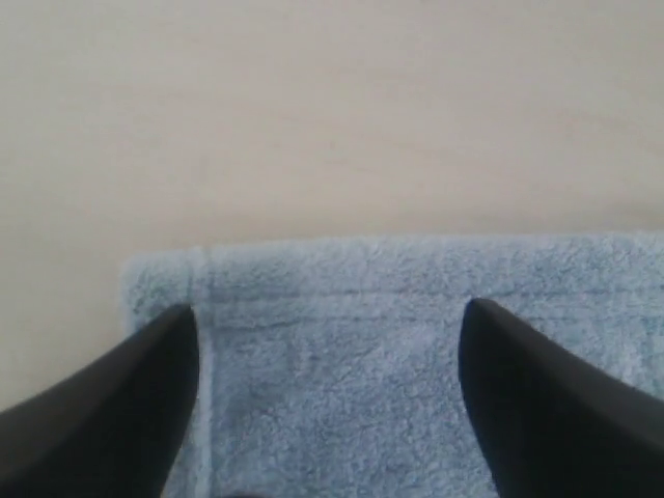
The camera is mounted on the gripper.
Follow the gripper's pointing line: does it get within 0.7 centimeters of the towel seen at <330, 393>?
Nope
